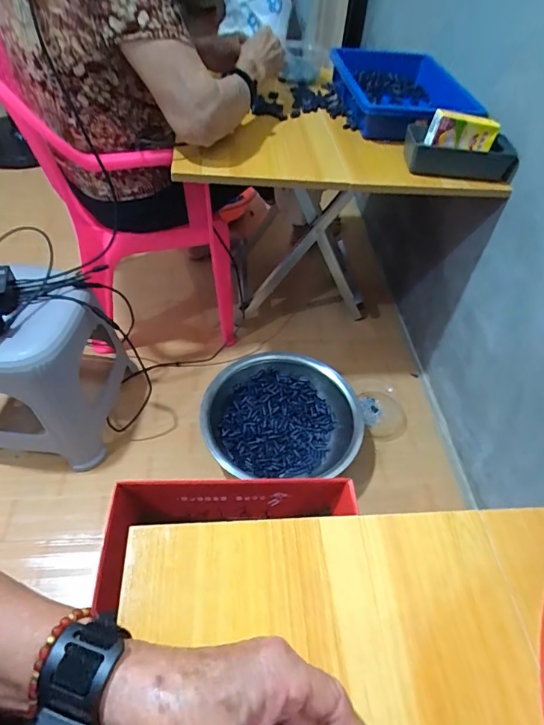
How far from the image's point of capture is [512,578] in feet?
1.174

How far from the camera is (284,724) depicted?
0.265m

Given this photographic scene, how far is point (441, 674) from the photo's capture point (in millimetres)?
313

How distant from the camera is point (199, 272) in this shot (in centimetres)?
139.5

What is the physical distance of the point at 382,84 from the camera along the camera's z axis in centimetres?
106.1

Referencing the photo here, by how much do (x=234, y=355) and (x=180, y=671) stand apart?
0.941m

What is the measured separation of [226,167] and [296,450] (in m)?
0.587

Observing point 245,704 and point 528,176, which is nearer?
point 245,704

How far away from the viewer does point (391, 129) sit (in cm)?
86.3

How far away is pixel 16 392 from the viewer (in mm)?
753

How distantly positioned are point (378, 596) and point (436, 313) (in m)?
0.891

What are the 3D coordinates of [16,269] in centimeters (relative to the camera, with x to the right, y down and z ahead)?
(-47.3, -17.2, 81.8)

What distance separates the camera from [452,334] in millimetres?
1033

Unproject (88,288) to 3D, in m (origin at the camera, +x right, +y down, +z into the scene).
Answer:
(-0.356, -0.144, 0.860)

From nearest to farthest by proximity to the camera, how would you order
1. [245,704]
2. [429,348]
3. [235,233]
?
[245,704]
[429,348]
[235,233]

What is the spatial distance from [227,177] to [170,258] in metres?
0.665

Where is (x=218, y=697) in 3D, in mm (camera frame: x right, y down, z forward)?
(-28, 173, 229)

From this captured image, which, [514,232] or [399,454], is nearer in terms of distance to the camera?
[514,232]

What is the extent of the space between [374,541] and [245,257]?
116.5 cm

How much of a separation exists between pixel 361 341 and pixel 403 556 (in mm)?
924

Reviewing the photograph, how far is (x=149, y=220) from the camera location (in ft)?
2.965

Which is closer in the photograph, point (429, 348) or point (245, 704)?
point (245, 704)

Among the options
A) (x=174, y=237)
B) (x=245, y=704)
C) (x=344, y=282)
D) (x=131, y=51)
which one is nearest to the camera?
(x=245, y=704)
